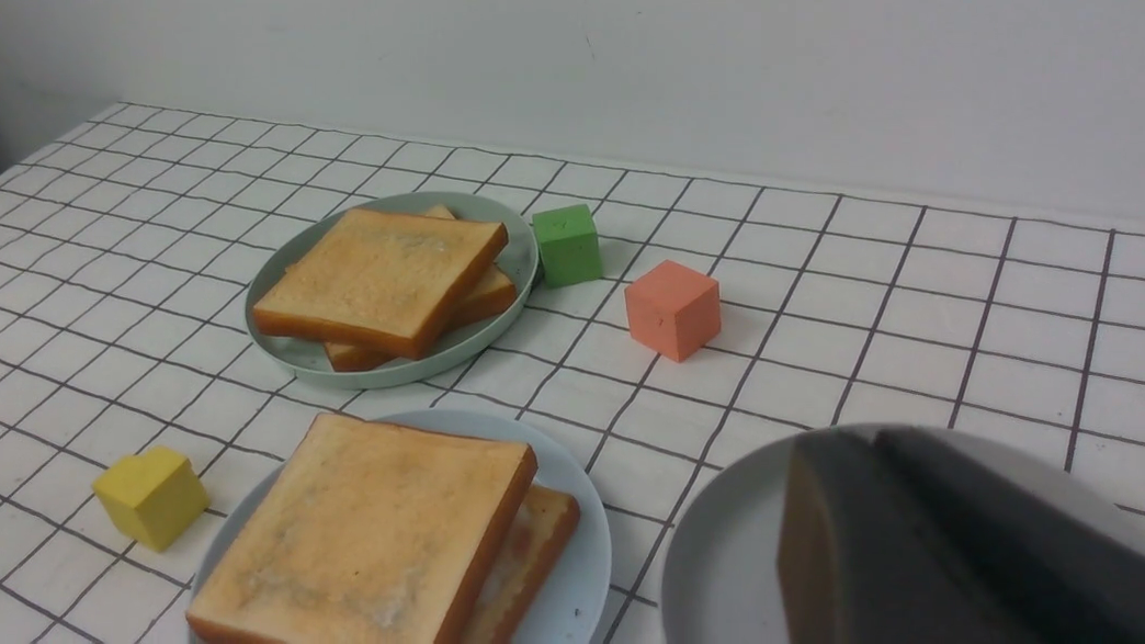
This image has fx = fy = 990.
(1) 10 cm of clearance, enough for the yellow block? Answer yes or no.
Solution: Yes
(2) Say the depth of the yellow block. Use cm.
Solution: 48.1 cm
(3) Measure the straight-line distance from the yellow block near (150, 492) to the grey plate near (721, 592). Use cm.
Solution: 26.7 cm
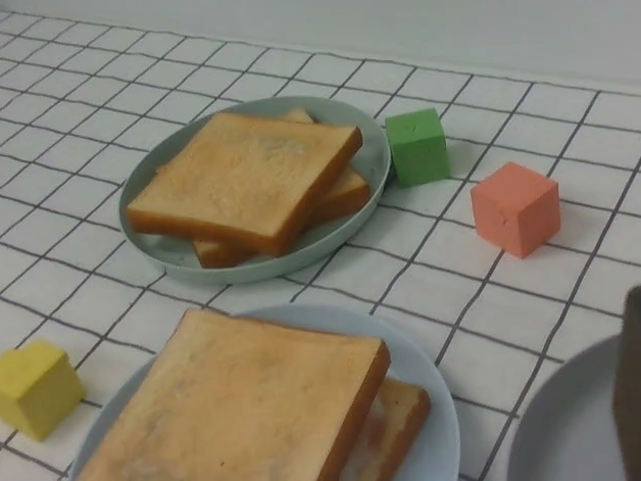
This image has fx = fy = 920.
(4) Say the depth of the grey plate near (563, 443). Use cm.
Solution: 42.0 cm
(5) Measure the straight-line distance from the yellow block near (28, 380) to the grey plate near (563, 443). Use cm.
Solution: 27.0 cm
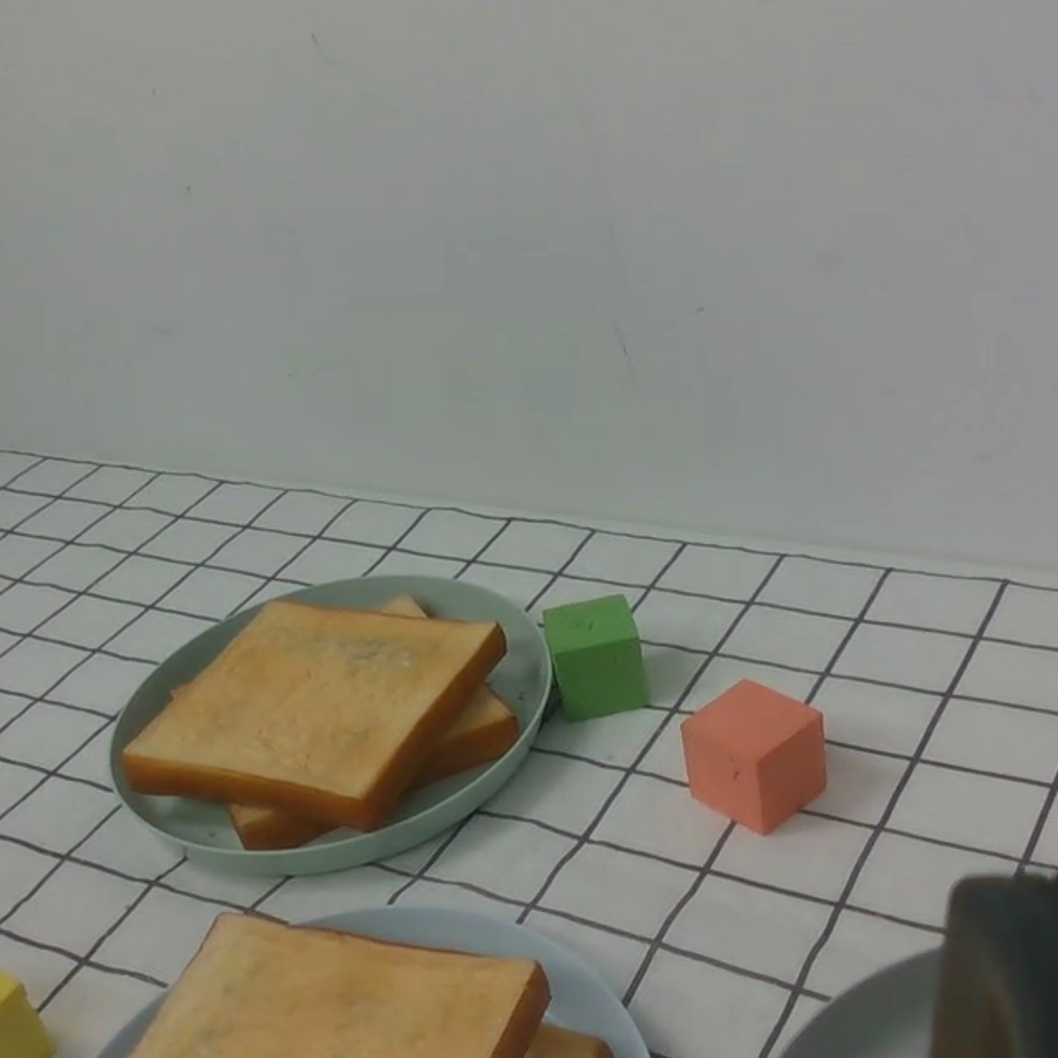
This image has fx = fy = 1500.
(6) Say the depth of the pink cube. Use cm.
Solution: 52.5 cm
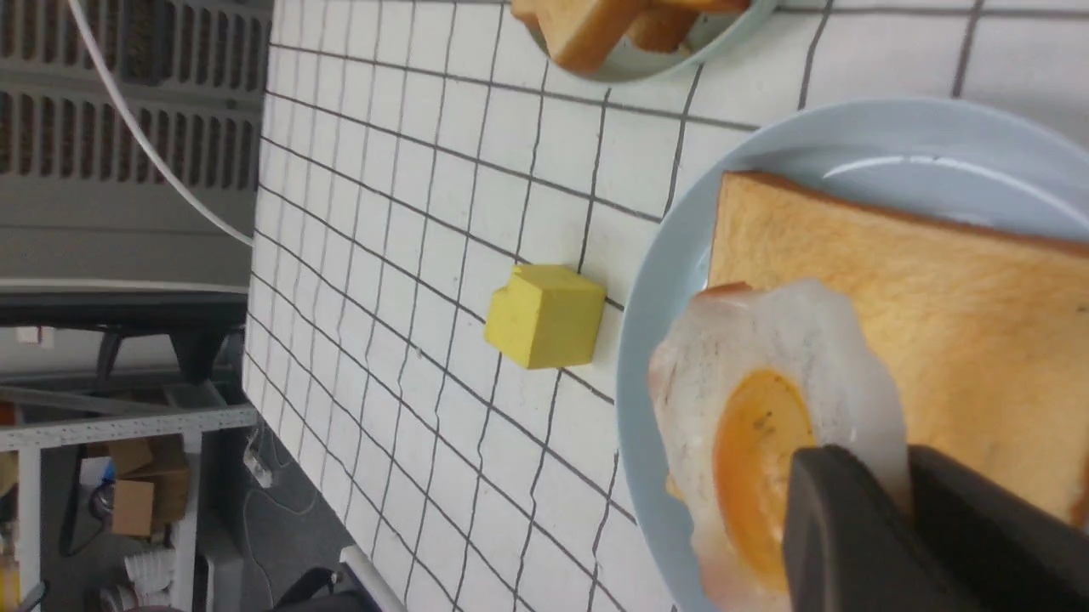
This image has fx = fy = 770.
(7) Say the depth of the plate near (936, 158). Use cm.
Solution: 21.2 cm
